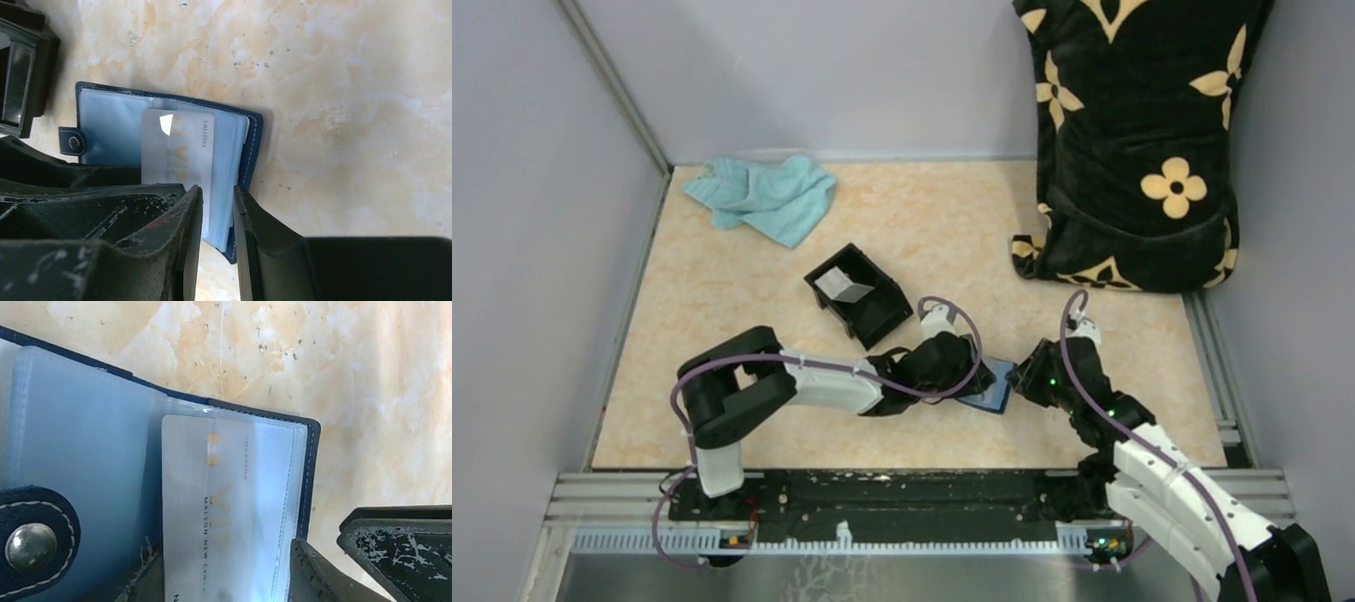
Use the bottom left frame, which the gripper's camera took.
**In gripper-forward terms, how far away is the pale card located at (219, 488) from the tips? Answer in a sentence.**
In the pointing direction, the distance still to close between the jaws and the pale card located at (219, 488) is 1.6cm.

